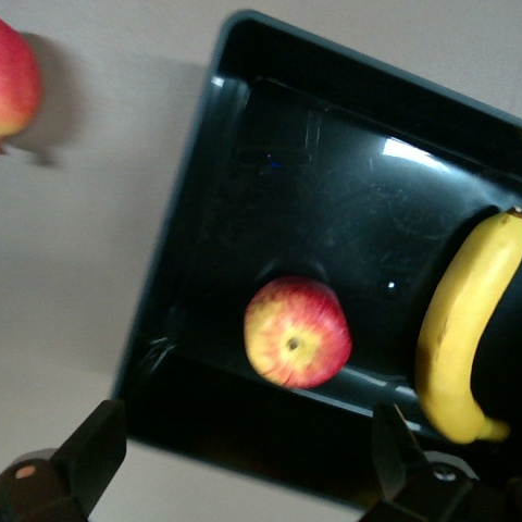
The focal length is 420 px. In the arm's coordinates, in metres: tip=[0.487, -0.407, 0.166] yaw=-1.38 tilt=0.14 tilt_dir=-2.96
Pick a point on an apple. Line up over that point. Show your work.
Apple: at (297, 337)
Where the gripper would land: (258, 327)
Gap right in the picture ≈ 0.023 m
Gap up in the picture ≈ -0.006 m
Picture right, in the arm's axes = (cos(yaw), sin(yaw)) = (cos(-1.38), sin(-1.38)) = (0.190, -0.982)
Picture up, in the arm's axes = (-sin(yaw), cos(yaw)) = (0.982, 0.190)
Move = gap right · picture right + gap up · picture up = 0.023 · (0.190, -0.982) + (-0.006) · (0.982, 0.190) = (-0.002, -0.024) m
Goal = tip + move = (0.487, -0.407) + (-0.002, -0.024) = (0.485, -0.431) m
Length of the move = √((-0.002)² + (-0.024)²) = 0.024 m
Lined up before the move (within 0.02 m)? 0.024 ≥ 0.02, so no
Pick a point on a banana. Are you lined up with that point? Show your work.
Banana: at (479, 276)
Where the gripper would land: (258, 327)
Gap right in the picture ≈ 0.148 m
Gap up in the picture ≈ 0.024 m
Picture right, in the arm's axes = (cos(yaw), sin(yaw)) = (cos(-1.38), sin(-1.38)) = (0.190, -0.982)
Picture up, in the arm's axes = (-sin(yaw), cos(yaw)) = (0.982, 0.190)
Move = gap right · picture right + gap up · picture up = 0.148 · (0.190, -0.982) + 0.024 · (0.982, 0.190) = (0.052, -0.141) m
Goal = tip + move = (0.487, -0.407) + (0.052, -0.141) = (0.539, -0.548) m
Length of the move = √(0.052² + (-0.141)²) = 0.150 m
Lined up (within 0.02 m)? 0.150 ≥ 0.02, so no
